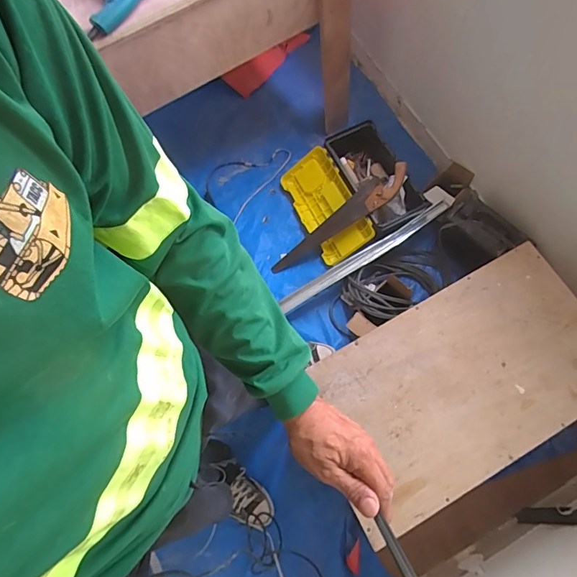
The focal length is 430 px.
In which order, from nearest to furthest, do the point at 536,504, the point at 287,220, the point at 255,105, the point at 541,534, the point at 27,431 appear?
the point at 27,431, the point at 541,534, the point at 536,504, the point at 287,220, the point at 255,105

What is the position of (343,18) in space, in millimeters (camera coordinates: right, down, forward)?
(161, -764, 1190)

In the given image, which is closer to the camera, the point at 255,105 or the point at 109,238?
the point at 109,238

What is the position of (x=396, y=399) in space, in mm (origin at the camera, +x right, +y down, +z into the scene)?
(238, 240, 912)

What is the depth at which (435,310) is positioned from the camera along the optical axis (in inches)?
37.61

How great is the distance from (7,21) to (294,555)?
119.8 cm

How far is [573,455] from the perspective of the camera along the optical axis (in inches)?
45.24

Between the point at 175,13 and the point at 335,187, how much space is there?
0.666 m

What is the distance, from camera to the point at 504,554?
39.46 inches

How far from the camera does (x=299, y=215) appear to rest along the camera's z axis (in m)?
1.520

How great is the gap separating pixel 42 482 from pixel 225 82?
1713 millimetres

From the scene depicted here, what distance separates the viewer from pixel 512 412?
0.865 meters

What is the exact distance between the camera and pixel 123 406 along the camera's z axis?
31.1cm

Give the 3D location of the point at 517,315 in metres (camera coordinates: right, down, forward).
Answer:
(0.526, 0.061, 0.929)

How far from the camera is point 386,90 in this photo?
1591mm

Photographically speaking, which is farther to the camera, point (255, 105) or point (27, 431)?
point (255, 105)

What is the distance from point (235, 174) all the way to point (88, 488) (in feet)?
4.809

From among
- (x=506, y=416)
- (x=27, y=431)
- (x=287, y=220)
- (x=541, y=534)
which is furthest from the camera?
(x=287, y=220)

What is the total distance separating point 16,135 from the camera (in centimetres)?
22.5

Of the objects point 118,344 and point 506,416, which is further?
point 506,416

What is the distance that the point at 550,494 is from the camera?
3.693 ft

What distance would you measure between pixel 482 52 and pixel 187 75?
0.772m

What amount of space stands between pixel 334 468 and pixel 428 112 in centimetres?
133.0
